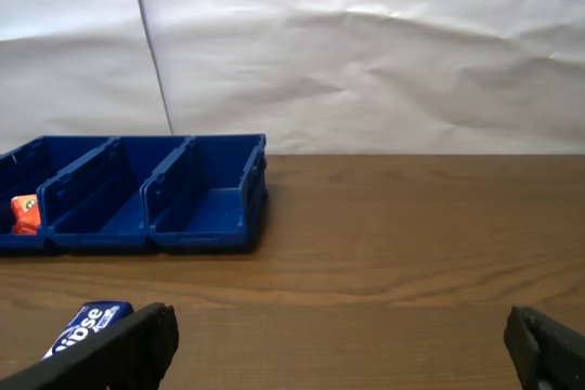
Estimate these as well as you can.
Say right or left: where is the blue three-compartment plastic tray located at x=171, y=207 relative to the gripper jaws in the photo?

Left

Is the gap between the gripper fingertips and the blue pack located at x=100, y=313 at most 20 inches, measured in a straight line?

Yes

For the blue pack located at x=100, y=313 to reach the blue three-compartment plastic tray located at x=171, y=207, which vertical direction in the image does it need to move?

Up

